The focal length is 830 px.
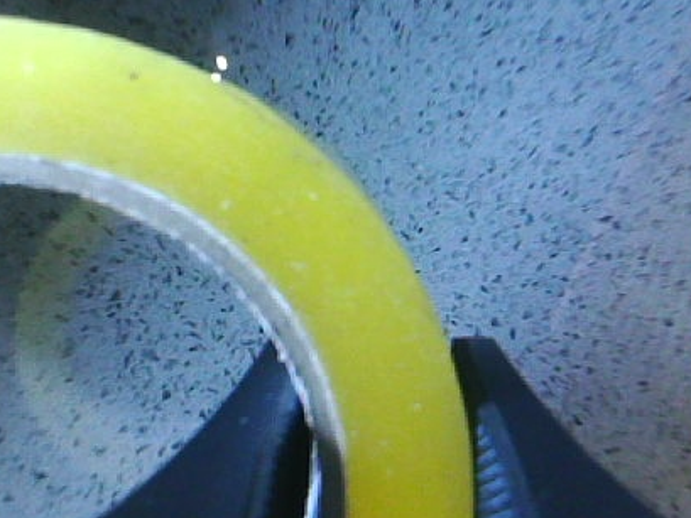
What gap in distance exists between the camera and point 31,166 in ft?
0.28

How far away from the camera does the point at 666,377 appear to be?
9.07 inches

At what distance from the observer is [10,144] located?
86 millimetres

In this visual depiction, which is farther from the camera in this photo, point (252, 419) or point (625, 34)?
point (625, 34)

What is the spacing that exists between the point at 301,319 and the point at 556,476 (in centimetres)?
3.1

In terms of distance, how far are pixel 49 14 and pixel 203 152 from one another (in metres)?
0.15

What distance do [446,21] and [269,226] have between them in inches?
5.98

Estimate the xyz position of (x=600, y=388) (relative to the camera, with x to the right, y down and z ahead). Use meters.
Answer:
(0.070, 0.035, 0.228)

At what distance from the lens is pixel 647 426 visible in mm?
229

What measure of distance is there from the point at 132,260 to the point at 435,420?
0.465ft

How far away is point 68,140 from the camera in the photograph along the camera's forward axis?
0.283 feet

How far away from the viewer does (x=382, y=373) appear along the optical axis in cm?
9.4

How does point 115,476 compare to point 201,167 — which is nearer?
point 201,167

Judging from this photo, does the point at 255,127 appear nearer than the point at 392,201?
Yes

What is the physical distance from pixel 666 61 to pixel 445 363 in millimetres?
170

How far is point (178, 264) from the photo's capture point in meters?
0.22

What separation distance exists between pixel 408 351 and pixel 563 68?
0.513 feet

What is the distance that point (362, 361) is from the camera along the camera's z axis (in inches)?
3.69

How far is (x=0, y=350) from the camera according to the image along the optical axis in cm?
21.8

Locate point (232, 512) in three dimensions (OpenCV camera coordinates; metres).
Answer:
(-0.010, 0.022, 0.077)

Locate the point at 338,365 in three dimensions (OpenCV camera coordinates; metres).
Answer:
(-0.001, 0.012, 0.093)
